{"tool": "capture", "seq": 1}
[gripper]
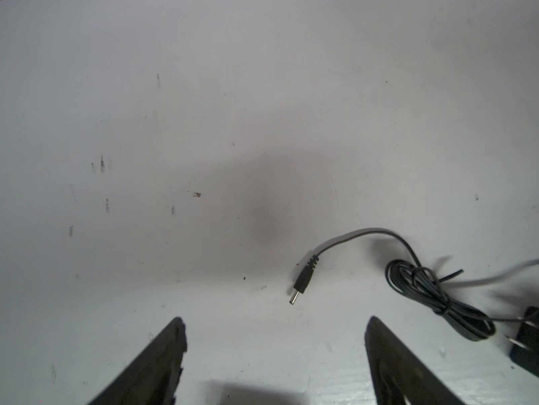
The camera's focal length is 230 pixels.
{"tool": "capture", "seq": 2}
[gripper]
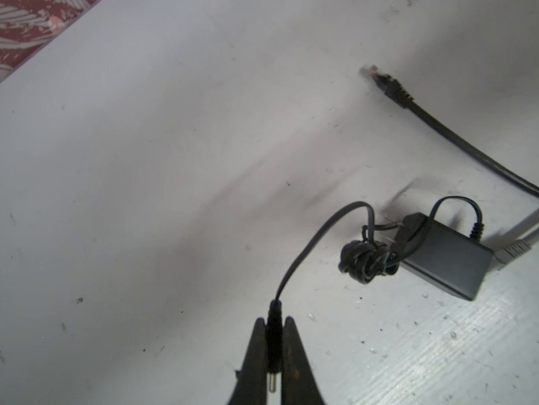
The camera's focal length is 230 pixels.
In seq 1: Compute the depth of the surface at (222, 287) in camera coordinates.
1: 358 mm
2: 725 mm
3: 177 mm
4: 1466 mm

3: 177 mm

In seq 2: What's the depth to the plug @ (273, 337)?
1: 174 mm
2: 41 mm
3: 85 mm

3: 85 mm

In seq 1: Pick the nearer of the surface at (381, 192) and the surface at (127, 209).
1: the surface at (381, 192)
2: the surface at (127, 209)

1: the surface at (381, 192)

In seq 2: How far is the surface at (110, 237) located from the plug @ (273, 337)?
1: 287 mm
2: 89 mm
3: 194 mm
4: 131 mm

3: 194 mm

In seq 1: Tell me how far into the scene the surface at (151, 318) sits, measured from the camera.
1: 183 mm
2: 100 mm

1: 183 mm

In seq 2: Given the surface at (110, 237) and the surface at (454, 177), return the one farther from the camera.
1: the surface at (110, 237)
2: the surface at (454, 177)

1: the surface at (110, 237)

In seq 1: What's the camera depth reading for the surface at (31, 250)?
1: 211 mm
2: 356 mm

1: 211 mm

